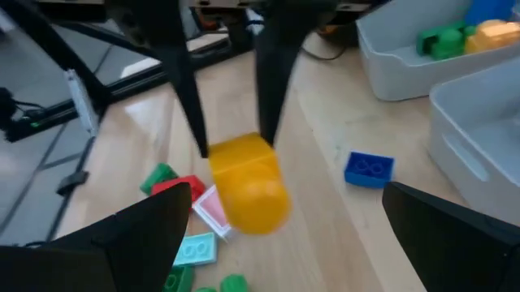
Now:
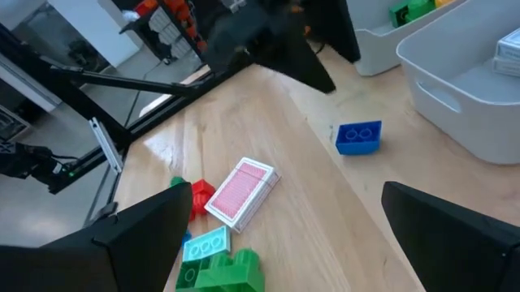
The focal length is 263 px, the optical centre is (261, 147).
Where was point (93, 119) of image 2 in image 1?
[69, 71]
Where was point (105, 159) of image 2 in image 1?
[77, 116]
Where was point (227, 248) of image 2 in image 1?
[214, 258]
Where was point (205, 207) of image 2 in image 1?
[193, 206]
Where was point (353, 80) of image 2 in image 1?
[368, 100]
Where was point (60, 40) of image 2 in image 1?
out of view
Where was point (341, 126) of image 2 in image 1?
[352, 154]
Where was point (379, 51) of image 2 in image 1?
[404, 80]
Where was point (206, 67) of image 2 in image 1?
[207, 37]
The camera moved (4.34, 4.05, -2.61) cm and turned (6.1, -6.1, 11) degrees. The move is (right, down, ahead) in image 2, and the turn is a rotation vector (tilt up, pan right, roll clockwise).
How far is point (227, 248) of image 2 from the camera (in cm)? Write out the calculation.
Match in image 1: (214, 258)
Lens distortion: small
With the camera's turn undone = (214, 258) rotated by (-6.1, 6.1, -11) degrees = (266, 296)
Disparity in y = 296 - 248 = 48 px
Pixels from centre = 296 - 147 = 149 px
Depth = (focal length × move down - pixels from centre × move ahead) / disparity = (263 × 4.05 - 149 × (-2.61)) / 48 = (1065.15 - (-388.89)) / 48 = 1454.04 / 48 = 30.3 cm
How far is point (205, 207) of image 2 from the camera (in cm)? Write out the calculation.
Match in image 1: (193, 206)
Lens distortion: small
With the camera's turn undone = (193, 206) rotated by (-6.1, 6.1, -11) degrees = (236, 244)
Disparity in y = 244 - 207 = 37 px
Pixels from centre = 244 - 147 = 97 px
Depth = (focal length × move down - pixels from centre × move ahead) / disparity = (263 × 4.05 - 97 × (-2.61)) / 37 = (1065.15 - (-253.17)) / 37 = 1318.32 / 37 = 35.6 cm
